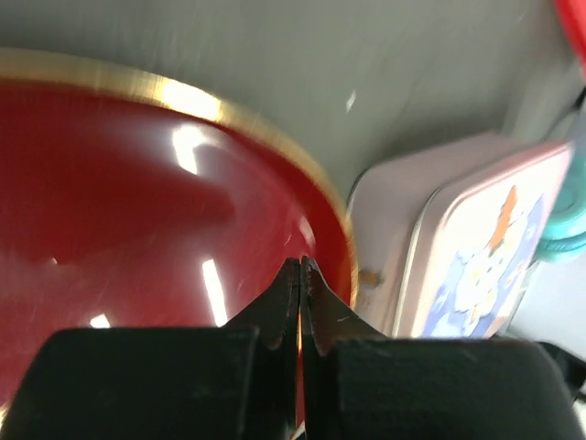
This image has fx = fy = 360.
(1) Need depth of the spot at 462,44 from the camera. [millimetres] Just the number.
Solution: 217
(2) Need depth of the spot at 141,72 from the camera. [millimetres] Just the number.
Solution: 112
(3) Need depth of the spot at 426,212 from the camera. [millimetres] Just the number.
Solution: 180
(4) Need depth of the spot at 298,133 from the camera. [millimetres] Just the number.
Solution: 166
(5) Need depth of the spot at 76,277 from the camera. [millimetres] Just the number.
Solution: 126
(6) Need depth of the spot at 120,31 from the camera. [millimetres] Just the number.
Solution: 105
